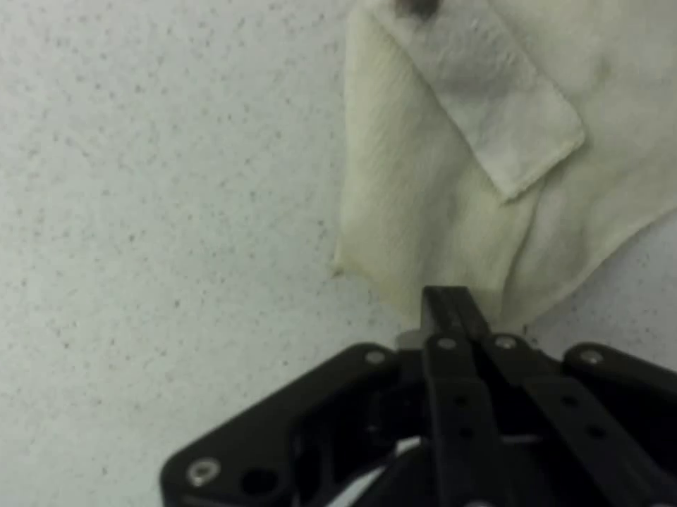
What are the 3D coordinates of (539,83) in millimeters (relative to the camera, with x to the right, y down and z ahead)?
(71, -60, 182)

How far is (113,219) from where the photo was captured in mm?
210

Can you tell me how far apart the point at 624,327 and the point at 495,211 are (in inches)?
3.83

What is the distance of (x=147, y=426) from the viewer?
253mm

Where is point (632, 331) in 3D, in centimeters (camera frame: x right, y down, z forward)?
(13.6, 3.6, 23.7)

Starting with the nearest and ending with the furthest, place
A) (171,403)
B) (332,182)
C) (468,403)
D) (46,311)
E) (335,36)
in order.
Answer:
(468,403), (335,36), (332,182), (46,311), (171,403)

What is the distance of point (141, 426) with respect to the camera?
25.3cm

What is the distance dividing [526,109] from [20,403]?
25.7cm

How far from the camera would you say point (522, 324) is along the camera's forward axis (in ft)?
0.72

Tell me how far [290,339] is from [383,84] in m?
0.12

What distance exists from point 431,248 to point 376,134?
0.157 ft

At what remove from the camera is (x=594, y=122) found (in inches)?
7.50

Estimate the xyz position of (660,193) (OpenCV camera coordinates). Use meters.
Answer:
(0.129, -0.024, 0.205)

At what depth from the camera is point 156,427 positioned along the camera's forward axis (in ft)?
0.83

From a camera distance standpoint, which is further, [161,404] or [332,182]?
[161,404]

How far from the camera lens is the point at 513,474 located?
8.4 cm

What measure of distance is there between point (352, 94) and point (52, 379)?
0.19 metres

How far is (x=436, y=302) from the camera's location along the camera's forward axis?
154 mm

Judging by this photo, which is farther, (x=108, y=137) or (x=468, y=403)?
(x=108, y=137)

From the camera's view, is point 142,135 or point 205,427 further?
point 205,427

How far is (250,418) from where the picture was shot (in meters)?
0.10

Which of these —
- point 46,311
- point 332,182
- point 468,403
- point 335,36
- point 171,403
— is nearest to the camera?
point 468,403

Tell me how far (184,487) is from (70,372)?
186 millimetres
